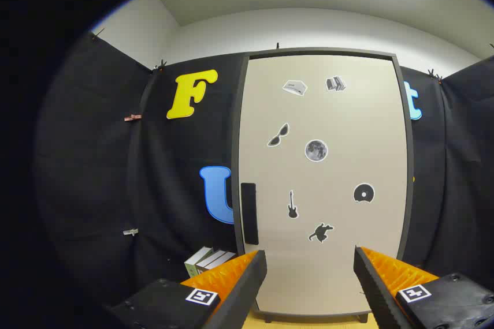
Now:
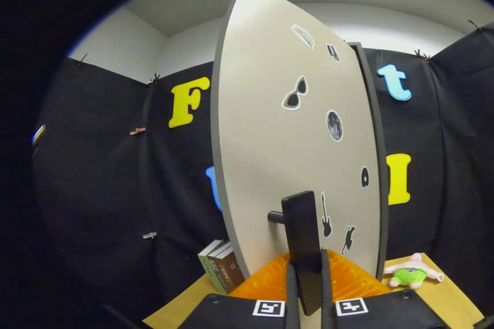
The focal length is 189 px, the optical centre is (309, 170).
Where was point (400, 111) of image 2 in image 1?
hidden
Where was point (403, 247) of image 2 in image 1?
hidden
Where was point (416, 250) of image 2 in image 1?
hidden
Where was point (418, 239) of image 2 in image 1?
hidden
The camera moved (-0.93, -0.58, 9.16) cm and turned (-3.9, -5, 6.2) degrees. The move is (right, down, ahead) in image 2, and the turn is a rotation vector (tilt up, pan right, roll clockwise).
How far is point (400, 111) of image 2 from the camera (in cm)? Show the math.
Same point in image 1: hidden, so can't triangulate
Depth by eye ≈ 92.5 cm
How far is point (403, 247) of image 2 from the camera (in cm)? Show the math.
Same point in image 1: hidden, so can't triangulate
Depth by eye ≈ 97.5 cm
